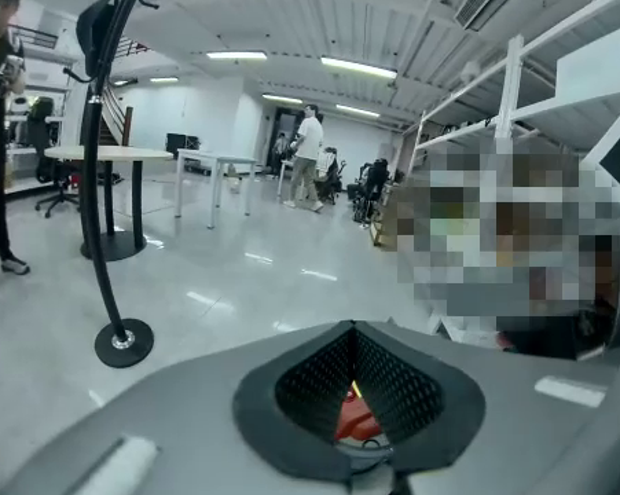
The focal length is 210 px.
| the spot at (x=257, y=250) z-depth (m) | 1.94 |
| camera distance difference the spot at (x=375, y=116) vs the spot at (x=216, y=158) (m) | 2.71 |
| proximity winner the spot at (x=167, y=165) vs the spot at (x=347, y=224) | spot at (x=347, y=224) |
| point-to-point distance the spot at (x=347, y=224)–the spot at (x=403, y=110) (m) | 3.82 |
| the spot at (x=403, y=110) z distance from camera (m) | 4.38 |
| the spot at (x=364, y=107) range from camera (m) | 4.59 |
